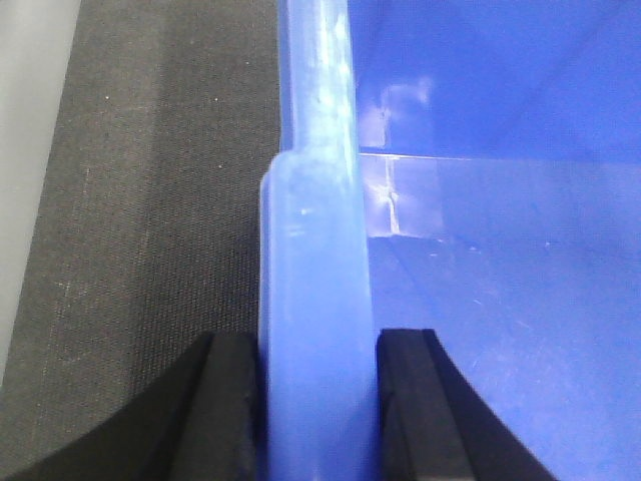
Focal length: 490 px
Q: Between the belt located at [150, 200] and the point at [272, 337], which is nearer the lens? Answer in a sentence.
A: In the comparison between the point at [272, 337] and the belt located at [150, 200], the closer to the camera is the point at [272, 337].
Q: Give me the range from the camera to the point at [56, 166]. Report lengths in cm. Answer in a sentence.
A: From the viewpoint of this photo, the point at [56, 166] is 33.7 cm away.
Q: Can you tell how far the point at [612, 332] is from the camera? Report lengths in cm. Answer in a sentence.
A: Looking through the camera, the point at [612, 332] is about 29.2 cm away.
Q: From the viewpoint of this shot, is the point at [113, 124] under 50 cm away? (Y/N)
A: Y
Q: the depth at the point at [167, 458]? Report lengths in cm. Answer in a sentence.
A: The camera is separated from the point at [167, 458] by 7.0 cm.
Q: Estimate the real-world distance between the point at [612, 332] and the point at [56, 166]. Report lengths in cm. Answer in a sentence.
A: The Euclidean distance from the point at [612, 332] to the point at [56, 166] measures 36.2 cm.
